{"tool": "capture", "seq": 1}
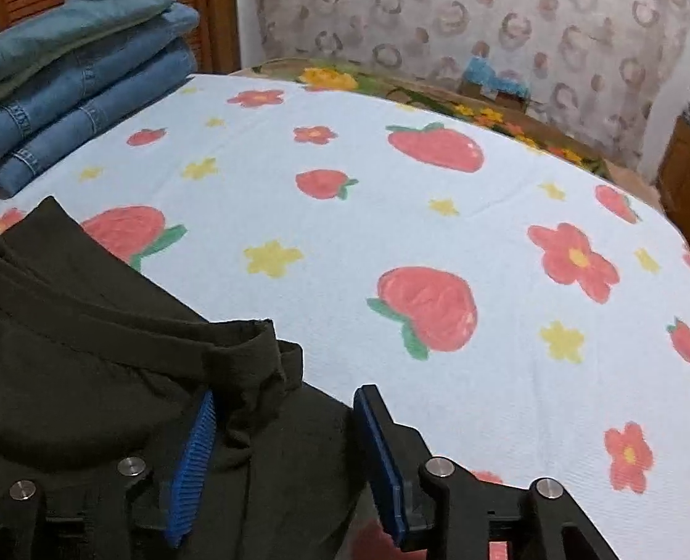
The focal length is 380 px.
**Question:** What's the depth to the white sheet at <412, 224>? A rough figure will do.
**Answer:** 0.23m

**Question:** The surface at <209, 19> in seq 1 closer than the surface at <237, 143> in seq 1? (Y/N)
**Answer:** N

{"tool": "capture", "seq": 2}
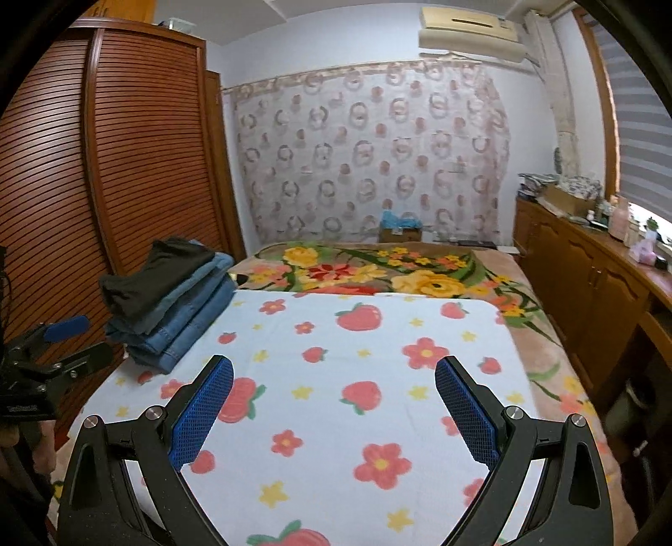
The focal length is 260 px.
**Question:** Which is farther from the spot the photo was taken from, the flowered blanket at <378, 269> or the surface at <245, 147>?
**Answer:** The surface at <245, 147>

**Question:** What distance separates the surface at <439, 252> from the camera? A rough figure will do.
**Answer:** 1.48m

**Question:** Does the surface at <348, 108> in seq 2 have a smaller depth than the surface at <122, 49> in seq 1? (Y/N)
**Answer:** N

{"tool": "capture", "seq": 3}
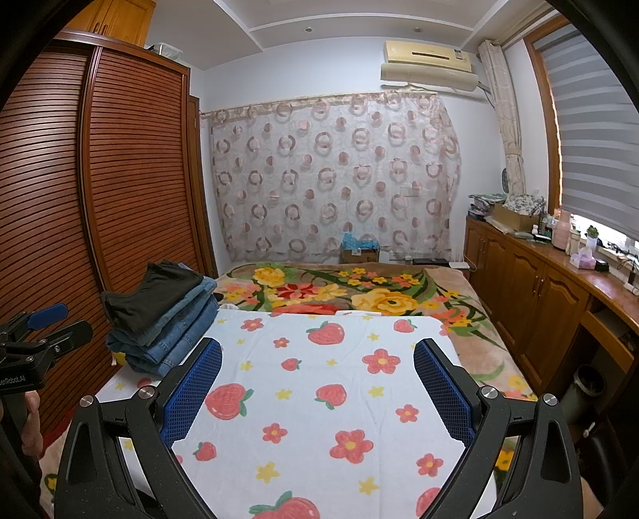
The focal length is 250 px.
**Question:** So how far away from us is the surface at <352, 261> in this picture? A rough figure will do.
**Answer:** 2.11m

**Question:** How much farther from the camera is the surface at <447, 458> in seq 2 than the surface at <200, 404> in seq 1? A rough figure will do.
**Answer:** 0.19m

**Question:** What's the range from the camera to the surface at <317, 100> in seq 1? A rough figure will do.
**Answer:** 0.36m

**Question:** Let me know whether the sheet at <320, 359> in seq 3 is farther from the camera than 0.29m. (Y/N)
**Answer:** Y

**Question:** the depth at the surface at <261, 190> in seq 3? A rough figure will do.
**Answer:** 2.24m

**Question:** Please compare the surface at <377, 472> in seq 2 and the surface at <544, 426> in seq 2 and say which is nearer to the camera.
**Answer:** The surface at <544, 426> in seq 2

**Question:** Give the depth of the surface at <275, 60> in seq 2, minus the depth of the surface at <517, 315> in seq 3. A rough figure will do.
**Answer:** 0.30m

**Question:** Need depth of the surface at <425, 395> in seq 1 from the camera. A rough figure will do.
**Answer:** 0.15m

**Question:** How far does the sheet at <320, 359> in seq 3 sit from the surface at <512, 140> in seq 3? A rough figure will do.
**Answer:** 2.26m

